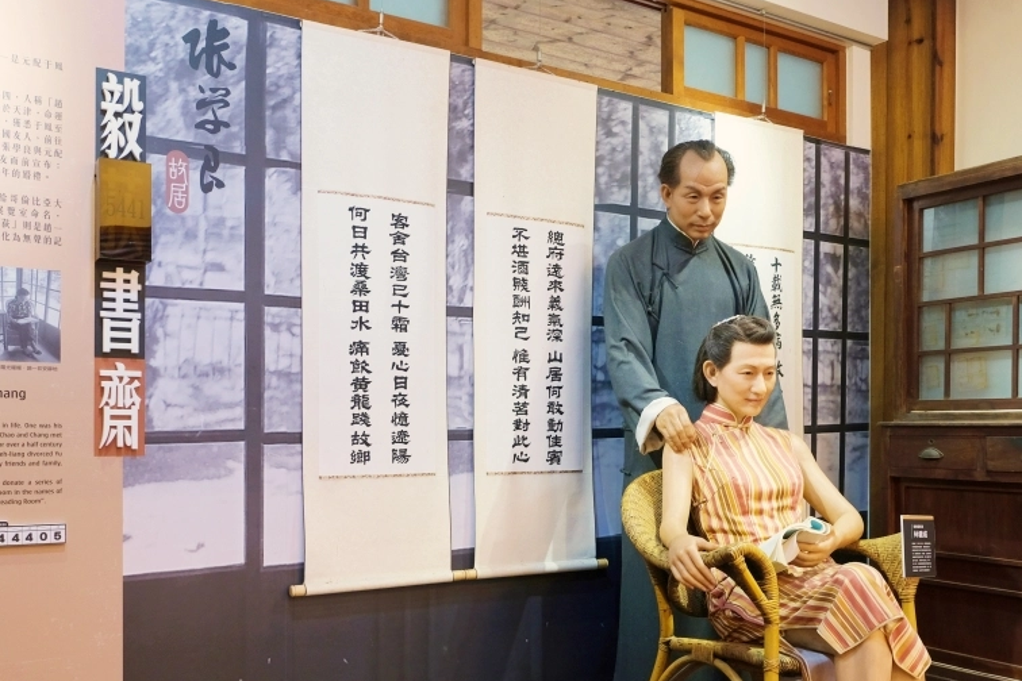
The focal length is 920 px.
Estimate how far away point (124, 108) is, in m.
2.056
